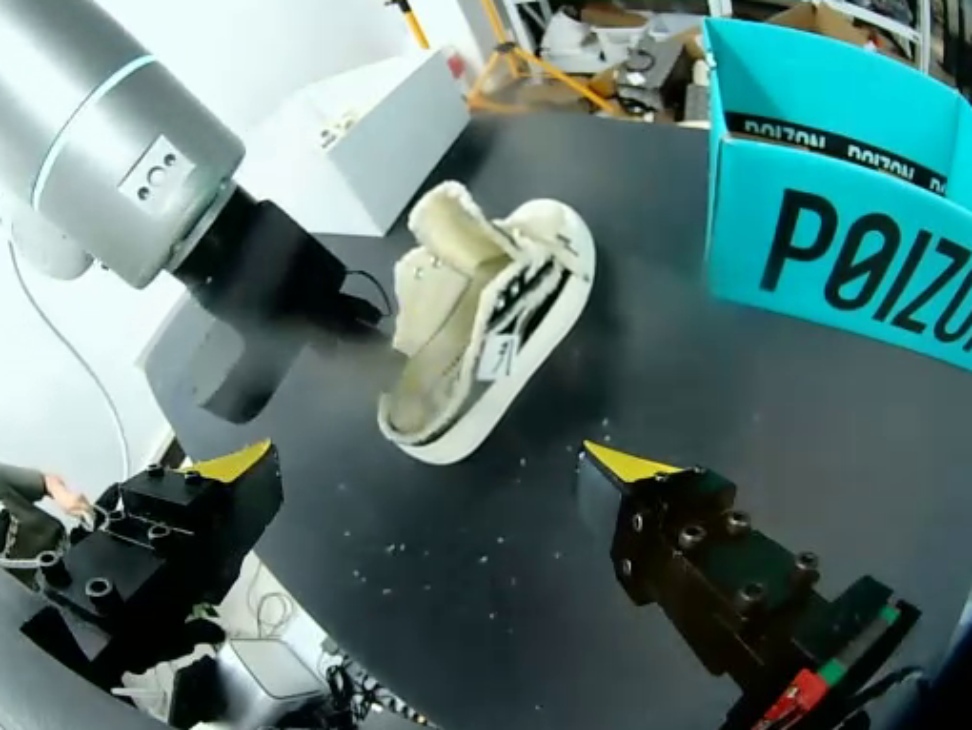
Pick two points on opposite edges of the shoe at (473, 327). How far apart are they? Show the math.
True size ≈ 12.9 cm
Edges: (398, 314), (557, 343)
Size in pixels = √((557 - 398)² + (343 - 314)²) = 162 px
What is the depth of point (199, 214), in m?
0.152
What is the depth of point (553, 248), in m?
0.302
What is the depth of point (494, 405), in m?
0.287
